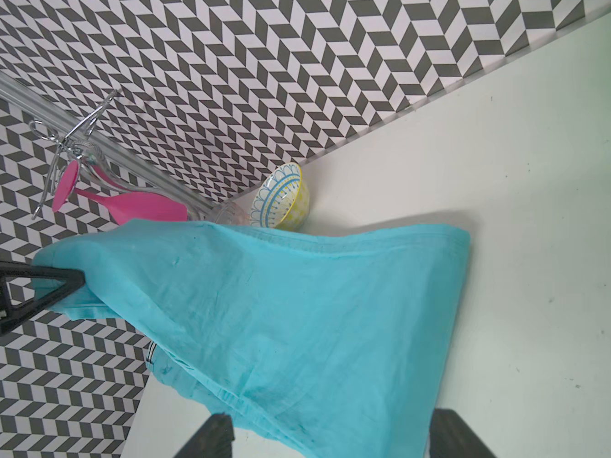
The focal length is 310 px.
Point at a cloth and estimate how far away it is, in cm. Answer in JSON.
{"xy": [308, 327], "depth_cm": 33.9}
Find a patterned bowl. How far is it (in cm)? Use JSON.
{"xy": [284, 187], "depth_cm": 50.4}
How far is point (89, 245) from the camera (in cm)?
34.1
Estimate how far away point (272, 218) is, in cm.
50.6
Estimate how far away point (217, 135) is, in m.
0.580
